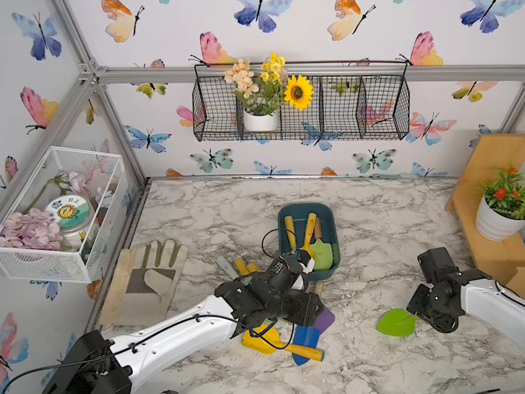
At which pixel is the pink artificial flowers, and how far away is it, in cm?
(46, 236), 61.2 cm
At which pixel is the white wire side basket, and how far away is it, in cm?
(63, 222), 65.2 cm
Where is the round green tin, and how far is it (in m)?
(71, 213), 0.668 m
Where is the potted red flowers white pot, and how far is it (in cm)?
(507, 202), 88.3 cm
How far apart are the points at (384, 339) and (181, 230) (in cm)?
66.9
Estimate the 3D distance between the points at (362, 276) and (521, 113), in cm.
65.9
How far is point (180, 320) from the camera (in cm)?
50.9
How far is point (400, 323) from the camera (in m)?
0.913
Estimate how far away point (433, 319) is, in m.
0.782
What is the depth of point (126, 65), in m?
0.954
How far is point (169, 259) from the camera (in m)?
1.016
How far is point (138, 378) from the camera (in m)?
0.436
